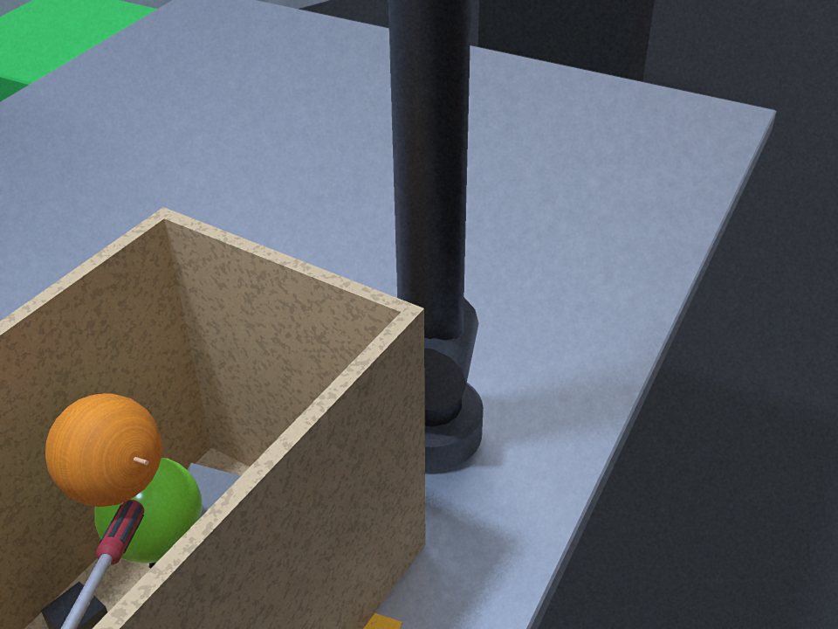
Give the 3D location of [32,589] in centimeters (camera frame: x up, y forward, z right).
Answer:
(-18.0, 65.9, -25.3)

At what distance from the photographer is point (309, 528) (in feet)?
1.786

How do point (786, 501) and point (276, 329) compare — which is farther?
point (786, 501)

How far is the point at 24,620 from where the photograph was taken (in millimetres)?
662

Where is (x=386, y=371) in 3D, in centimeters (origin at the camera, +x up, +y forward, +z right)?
(-3.2, 56.1, -1.8)

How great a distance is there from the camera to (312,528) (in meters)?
0.548

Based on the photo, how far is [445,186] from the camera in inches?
24.58

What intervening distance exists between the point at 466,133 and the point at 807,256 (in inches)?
77.39

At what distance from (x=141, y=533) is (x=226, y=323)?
0.518 ft

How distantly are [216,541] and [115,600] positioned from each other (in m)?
0.261

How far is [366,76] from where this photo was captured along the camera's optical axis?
1273 mm

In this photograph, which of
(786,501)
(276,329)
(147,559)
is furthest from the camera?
(786,501)

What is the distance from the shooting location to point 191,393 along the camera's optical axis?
73.9 cm

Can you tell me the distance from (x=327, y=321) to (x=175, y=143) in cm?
61.2

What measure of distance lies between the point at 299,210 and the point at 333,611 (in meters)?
0.526

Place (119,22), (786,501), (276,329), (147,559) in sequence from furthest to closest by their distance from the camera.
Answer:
(119,22), (786,501), (276,329), (147,559)

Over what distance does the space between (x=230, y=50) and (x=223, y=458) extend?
72.8cm

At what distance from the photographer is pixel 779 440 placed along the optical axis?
6.316 feet

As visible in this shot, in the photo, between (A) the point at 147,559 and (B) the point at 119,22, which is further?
(B) the point at 119,22

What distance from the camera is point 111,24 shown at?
218.1 cm

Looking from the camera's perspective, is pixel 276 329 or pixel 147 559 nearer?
pixel 147 559

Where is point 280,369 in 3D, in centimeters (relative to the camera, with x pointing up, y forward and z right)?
(-3.7, 67.4, -9.3)

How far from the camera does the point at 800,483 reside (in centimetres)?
184.4
